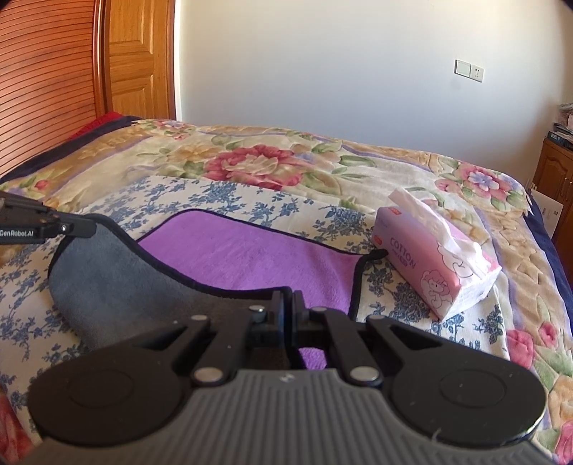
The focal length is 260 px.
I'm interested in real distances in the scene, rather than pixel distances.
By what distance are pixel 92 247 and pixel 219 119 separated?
67.77 inches

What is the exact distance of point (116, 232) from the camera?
0.218 m

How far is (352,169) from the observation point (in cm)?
62.9

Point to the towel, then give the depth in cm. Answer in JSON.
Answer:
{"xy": [243, 254], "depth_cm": 30.9}

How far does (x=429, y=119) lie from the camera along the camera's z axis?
3.946 feet

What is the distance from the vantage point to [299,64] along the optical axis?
131.0 centimetres

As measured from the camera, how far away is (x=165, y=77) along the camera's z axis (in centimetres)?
150.4

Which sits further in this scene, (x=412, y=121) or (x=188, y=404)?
(x=412, y=121)

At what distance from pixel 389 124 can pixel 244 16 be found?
44.00 inches

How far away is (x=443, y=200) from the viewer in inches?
20.37

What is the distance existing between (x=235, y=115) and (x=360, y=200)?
144.7cm

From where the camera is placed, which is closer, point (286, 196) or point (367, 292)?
point (367, 292)

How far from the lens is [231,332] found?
7.6 centimetres

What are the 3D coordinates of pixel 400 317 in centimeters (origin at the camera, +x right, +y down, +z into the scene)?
(11.4, 8.4, 24.2)

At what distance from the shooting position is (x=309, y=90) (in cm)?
137.9

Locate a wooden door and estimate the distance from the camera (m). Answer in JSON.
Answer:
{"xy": [140, 60], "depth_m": 1.239}

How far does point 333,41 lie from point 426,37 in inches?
20.43

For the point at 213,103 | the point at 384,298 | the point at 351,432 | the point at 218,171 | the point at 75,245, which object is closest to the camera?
the point at 351,432

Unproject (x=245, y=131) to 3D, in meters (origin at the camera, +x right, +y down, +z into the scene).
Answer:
(-0.142, -0.348, 0.841)
